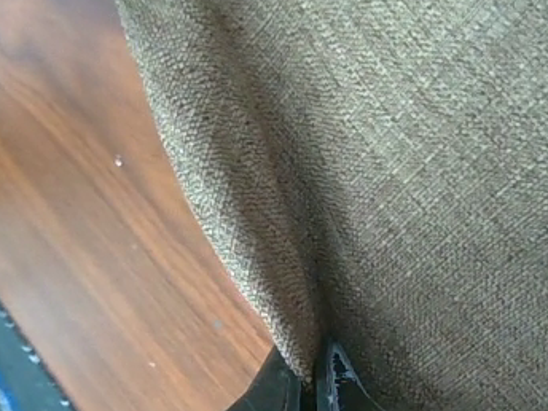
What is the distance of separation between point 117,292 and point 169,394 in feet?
0.147

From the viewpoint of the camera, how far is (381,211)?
5.25 inches

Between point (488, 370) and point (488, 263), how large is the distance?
0.073 ft

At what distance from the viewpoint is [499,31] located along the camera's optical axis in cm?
10.9

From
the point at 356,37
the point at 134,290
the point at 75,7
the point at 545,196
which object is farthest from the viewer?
the point at 134,290

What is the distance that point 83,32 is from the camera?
21.7 centimetres

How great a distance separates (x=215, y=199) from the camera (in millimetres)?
141

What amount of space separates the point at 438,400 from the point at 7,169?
0.234 meters

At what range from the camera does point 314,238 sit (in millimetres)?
148

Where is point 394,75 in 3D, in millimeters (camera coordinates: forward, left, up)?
(127, -24, 26)

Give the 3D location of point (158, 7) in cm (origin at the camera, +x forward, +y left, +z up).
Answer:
(16.4, 2.8, 4.9)

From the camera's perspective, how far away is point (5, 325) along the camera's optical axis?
0.349m

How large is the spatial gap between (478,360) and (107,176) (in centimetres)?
15.3

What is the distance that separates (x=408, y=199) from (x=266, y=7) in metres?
0.055

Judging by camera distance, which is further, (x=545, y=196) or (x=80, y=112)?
(x=80, y=112)

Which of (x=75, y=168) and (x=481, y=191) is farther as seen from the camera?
(x=75, y=168)

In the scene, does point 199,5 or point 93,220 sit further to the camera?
point 93,220

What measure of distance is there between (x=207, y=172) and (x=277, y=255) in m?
0.024

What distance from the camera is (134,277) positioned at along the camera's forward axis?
23.4cm

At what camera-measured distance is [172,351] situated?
229 mm

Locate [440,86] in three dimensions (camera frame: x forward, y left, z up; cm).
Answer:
(11.9, -3.1, 2.2)

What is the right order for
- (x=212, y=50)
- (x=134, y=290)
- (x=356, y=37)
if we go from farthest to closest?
(x=134, y=290), (x=212, y=50), (x=356, y=37)

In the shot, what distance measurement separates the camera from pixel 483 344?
120 millimetres
